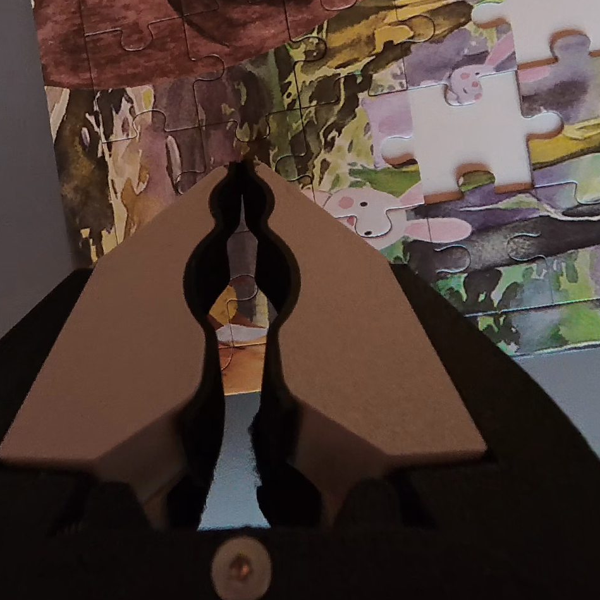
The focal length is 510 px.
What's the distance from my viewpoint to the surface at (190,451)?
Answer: 3.0 inches.
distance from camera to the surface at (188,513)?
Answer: 6.6 inches.
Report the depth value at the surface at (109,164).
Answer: 5.9 inches.
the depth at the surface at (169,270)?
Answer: 3.7 inches.
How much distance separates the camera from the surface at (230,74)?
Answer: 5.7 inches.
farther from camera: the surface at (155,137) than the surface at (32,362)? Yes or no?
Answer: Yes.
